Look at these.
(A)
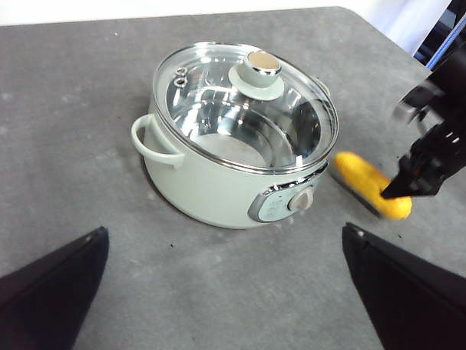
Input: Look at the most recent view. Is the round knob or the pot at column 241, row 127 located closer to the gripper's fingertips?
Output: The round knob.
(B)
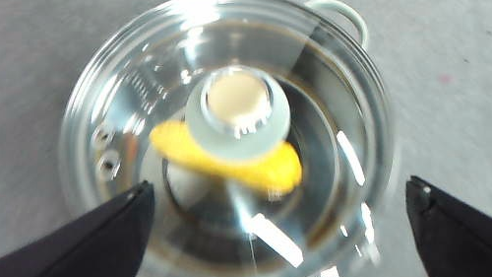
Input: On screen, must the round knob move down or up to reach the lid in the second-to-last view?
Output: Up.
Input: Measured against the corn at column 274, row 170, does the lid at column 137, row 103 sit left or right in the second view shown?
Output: Left.
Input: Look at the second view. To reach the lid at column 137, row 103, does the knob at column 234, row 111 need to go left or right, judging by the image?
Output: Left.
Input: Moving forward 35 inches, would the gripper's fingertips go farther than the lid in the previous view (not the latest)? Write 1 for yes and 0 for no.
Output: 1
